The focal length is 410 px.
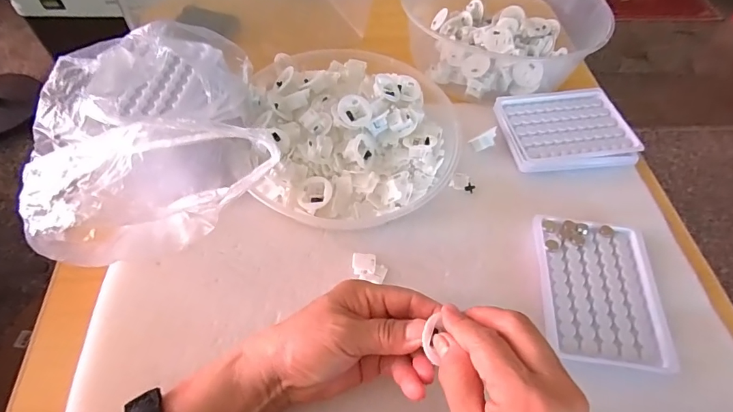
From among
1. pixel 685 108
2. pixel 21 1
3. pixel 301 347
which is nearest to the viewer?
pixel 301 347

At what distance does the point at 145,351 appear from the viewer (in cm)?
30.2

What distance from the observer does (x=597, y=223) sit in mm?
384

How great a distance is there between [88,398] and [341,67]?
38.0 centimetres

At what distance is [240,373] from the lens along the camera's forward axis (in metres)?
0.259

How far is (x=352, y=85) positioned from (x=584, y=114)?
0.852 feet

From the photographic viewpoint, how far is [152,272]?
33.8 centimetres

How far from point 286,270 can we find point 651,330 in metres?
0.303

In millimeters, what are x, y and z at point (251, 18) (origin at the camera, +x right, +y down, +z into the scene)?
(-150, -243, 528)

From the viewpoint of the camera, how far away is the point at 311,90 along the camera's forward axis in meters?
0.424

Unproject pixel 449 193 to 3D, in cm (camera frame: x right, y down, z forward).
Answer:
(8.2, -1.3, 40.9)

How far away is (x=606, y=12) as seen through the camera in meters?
0.470

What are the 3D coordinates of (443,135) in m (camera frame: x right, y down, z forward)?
(0.079, -0.072, 0.421)

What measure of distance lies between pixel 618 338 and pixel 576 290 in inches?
1.80

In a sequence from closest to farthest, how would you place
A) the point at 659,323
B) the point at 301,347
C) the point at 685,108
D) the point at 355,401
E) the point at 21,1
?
the point at 301,347 → the point at 355,401 → the point at 659,323 → the point at 21,1 → the point at 685,108

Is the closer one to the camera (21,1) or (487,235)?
(487,235)

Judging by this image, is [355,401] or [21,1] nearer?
[355,401]

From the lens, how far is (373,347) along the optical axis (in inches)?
10.30

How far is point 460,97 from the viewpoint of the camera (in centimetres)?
49.4

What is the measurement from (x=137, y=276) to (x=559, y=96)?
1.545 feet

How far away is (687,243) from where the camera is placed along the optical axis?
39.6 cm

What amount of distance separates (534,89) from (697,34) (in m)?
1.979

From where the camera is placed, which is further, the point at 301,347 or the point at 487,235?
the point at 487,235
